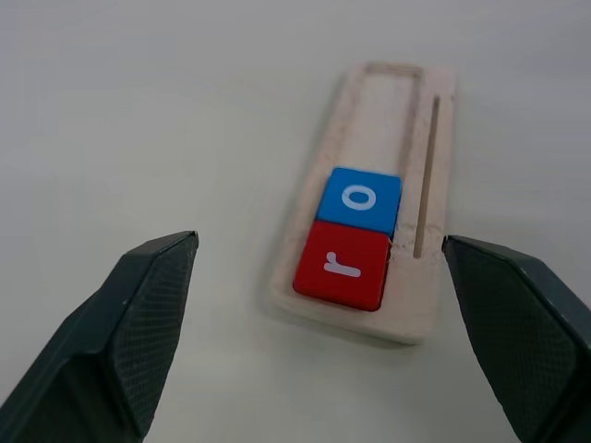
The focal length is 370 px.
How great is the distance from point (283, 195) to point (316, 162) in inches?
0.89

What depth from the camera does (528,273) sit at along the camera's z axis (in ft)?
0.227

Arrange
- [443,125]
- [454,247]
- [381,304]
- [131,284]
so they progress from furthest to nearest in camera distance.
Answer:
[443,125], [381,304], [454,247], [131,284]

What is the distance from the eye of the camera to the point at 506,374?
73 mm

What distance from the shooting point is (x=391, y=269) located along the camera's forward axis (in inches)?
5.52

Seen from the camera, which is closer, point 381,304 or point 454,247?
point 454,247

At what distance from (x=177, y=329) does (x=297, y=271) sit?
2.33 inches

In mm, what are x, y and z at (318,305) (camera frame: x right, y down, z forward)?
(9, 30, 134)

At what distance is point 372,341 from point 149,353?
3.46 inches

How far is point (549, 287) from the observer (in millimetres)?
66

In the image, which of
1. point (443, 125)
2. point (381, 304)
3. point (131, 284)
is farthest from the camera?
point (443, 125)

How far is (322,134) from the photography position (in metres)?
0.189

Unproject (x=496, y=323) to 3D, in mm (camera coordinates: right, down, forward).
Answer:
(43, 21, 76)

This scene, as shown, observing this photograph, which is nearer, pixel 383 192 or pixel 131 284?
pixel 131 284

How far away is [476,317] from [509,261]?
0.018m

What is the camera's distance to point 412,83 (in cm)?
20.6

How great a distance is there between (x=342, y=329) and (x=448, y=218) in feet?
0.212

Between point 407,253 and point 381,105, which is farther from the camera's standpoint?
point 381,105

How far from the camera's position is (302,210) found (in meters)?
0.161

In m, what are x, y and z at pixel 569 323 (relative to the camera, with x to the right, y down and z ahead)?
(0.045, 0.016, 0.059)

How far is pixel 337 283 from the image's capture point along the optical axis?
0.433 ft

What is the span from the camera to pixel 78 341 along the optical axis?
5.7 centimetres
